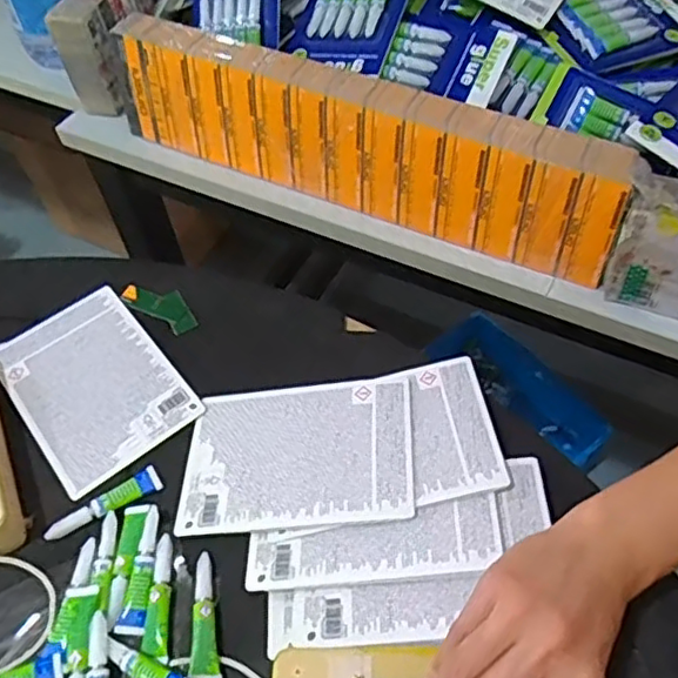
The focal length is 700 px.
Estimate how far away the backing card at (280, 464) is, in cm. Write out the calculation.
Edge pixels: (186, 465), (412, 446)
Real size ~ 16.6 cm
Apparent size = sqrt((412 - 186)**2 + (465 - 446)**2) = 227 px
Depth = focal length * real size / apparent size = 700 * 16.6 / 227 = 51.2 cm
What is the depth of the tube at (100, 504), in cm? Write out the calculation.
Edge pixels: (44, 535), (160, 477)
Real size ~ 9.3 cm
Apparent size = sqrt((160 - 44)**2 + (535 - 477)**2) = 130 px
Depth = focal length * real size / apparent size = 700 * 9.3 / 130 = 50.1 cm
